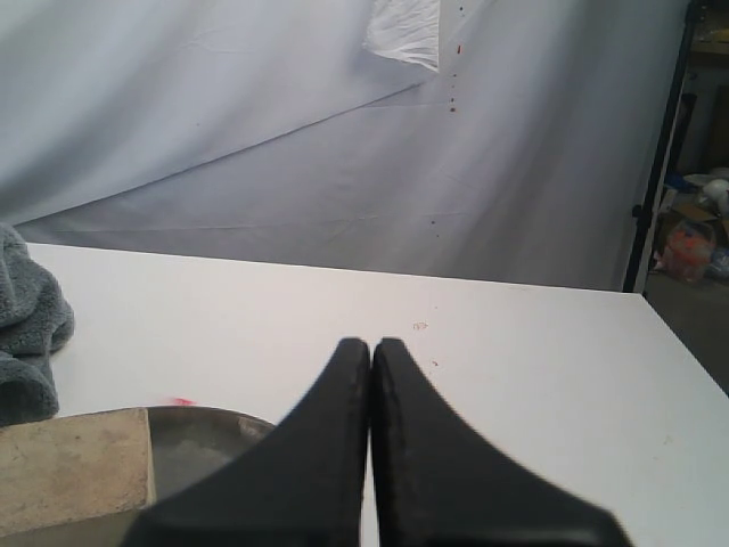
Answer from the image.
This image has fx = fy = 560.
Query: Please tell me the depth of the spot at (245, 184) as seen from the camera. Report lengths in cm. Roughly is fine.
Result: 124cm
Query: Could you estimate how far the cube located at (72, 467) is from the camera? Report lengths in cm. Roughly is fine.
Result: 28cm
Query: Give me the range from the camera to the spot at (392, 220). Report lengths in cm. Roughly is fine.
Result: 128cm
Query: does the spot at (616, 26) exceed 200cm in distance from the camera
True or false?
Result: False
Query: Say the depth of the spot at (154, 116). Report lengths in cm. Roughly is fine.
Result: 118cm
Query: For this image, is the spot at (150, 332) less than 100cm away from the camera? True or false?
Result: True
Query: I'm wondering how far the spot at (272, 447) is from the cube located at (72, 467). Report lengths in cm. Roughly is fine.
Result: 26cm
